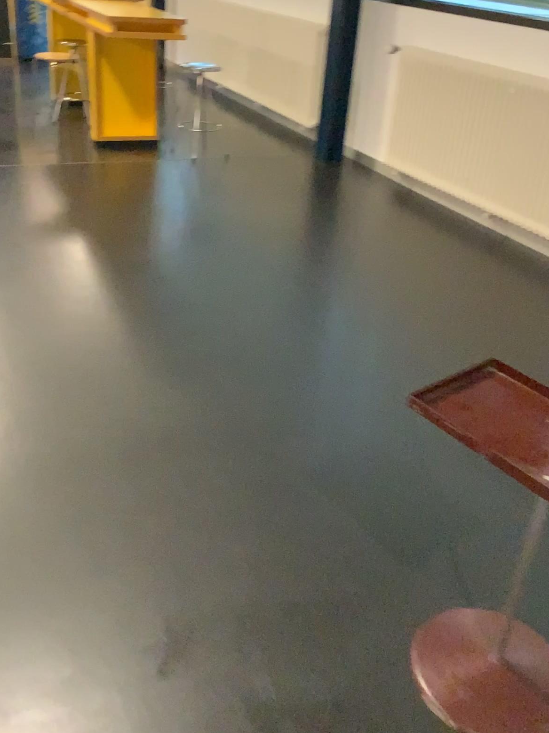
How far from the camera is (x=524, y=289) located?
3.56 metres

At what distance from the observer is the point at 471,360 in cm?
288

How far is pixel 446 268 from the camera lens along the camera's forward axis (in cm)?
373

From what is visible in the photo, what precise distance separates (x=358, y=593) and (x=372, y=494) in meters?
0.38

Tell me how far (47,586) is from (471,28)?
12.5 ft

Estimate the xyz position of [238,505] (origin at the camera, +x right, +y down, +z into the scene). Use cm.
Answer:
(-10, 38, 205)

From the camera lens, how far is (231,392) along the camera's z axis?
100 inches

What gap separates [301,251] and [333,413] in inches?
58.5

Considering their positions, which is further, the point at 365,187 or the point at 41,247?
the point at 365,187

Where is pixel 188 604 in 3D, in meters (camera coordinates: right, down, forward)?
(-0.20, 0.54, 1.73)

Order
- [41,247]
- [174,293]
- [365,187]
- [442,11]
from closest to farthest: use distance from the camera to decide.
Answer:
[174,293]
[41,247]
[442,11]
[365,187]

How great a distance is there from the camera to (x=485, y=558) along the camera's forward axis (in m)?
1.95

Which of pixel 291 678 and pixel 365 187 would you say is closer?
pixel 291 678

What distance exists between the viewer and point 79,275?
3295 millimetres

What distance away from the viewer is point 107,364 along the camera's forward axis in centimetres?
265

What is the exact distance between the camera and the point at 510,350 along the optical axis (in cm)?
297

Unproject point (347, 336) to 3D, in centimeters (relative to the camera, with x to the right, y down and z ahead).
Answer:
(29, -12, 297)

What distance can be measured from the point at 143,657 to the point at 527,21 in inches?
146

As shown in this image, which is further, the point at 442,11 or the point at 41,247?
the point at 442,11

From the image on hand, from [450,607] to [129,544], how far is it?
0.79 meters

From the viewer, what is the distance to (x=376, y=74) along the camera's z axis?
4.92m

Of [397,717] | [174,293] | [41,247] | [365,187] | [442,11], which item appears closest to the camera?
[397,717]

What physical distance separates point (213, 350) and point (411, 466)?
2.97ft
